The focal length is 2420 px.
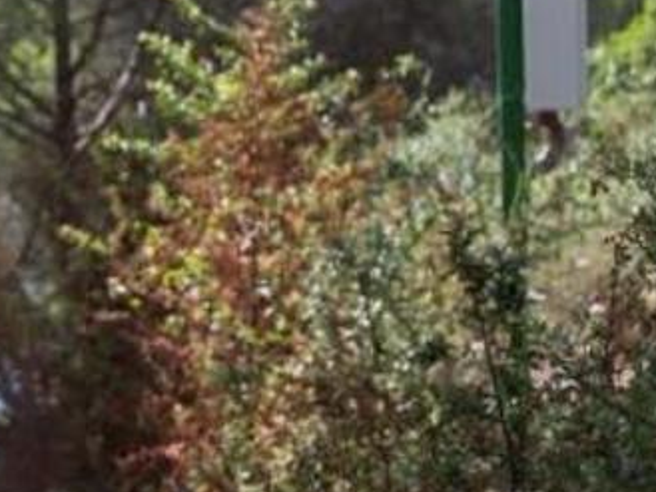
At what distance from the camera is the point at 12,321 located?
1467 centimetres

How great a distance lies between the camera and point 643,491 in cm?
473

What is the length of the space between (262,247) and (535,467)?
8.58 ft

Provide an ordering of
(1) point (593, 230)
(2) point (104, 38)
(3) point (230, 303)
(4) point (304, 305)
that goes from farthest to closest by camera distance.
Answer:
(2) point (104, 38), (1) point (593, 230), (3) point (230, 303), (4) point (304, 305)

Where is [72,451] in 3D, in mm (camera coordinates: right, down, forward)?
(-1163, 936, 10988)

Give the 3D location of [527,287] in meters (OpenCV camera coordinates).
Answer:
(0.45, 0.10, 5.52)

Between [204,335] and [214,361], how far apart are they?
0.77 metres

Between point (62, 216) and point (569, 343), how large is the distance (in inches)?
248

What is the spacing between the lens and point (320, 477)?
5.69 meters

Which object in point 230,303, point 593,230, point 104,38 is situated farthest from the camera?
point 104,38

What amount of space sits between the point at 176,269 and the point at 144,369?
1602mm

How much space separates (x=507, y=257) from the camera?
5.42m

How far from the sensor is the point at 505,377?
507cm

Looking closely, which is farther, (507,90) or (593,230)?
(593,230)

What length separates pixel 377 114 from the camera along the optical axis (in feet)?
28.8

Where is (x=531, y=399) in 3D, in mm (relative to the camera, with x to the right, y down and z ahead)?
(424, 321, 5069)

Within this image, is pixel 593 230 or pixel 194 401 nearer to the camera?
pixel 194 401

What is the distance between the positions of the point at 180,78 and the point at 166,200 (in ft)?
3.01

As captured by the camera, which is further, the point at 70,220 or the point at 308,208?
the point at 70,220

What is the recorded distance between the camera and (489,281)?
5.27 m

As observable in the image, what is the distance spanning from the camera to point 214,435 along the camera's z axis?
7.14 meters

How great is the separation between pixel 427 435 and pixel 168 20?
21943mm

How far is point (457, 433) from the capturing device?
525cm
